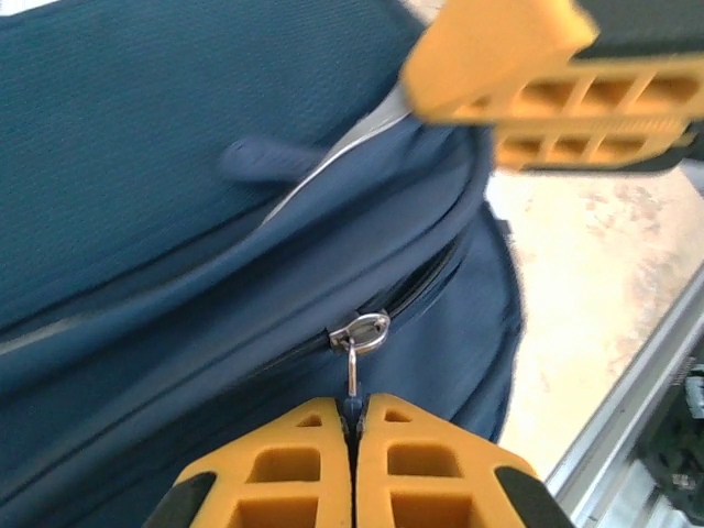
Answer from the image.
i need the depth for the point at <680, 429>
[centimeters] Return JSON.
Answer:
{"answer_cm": 33.6}
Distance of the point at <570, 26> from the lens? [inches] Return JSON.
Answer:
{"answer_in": 3.0}
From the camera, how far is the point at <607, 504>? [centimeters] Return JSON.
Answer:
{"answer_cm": 29.6}
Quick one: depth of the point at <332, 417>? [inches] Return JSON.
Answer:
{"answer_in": 3.2}
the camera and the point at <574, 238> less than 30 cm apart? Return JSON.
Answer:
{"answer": false}
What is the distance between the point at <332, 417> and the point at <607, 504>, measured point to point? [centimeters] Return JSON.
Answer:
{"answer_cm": 31.6}
